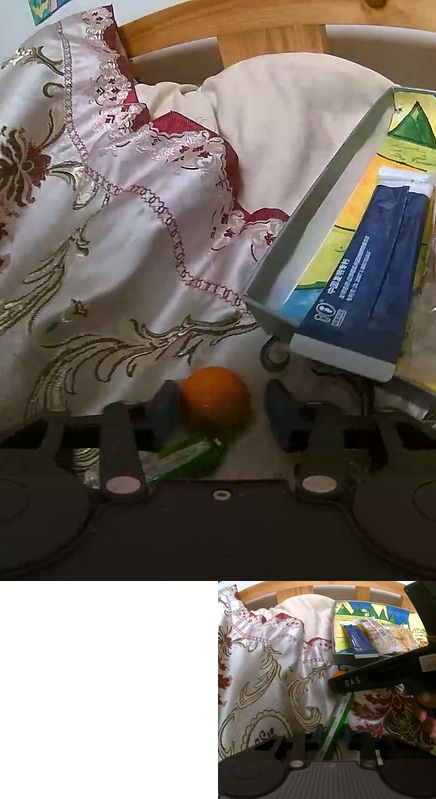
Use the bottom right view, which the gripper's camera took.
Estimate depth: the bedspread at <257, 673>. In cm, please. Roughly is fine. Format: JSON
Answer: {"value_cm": 16}
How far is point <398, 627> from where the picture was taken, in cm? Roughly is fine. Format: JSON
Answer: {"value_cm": 25}
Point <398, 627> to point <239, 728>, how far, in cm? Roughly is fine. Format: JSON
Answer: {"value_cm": 37}
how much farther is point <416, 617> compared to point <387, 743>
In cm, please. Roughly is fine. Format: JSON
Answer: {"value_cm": 23}
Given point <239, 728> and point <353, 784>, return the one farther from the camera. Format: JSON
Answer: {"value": "point <239, 728>"}
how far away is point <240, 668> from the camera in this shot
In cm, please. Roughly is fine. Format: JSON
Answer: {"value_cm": 19}
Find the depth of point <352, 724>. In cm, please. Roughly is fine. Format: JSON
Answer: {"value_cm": 16}
